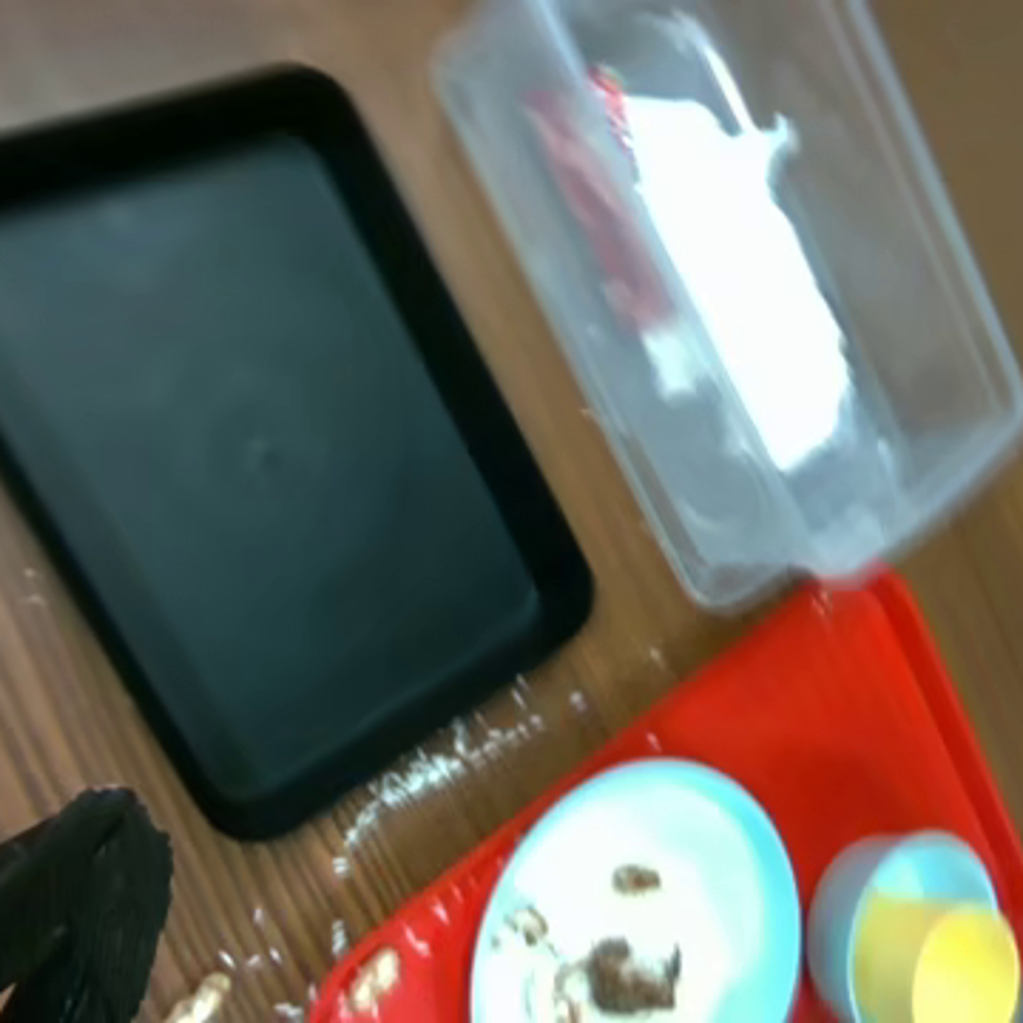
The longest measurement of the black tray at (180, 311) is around 280 mm.
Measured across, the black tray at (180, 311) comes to 191 mm.
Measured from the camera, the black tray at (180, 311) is 381 mm away.
